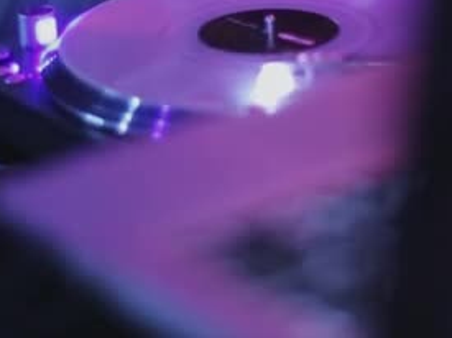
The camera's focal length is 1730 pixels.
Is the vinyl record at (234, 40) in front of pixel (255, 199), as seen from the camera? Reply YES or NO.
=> NO
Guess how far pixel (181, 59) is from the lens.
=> 128.8 cm
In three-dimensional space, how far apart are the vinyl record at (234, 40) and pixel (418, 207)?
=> 57.5 cm
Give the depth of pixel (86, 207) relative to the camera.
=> 88.1 cm
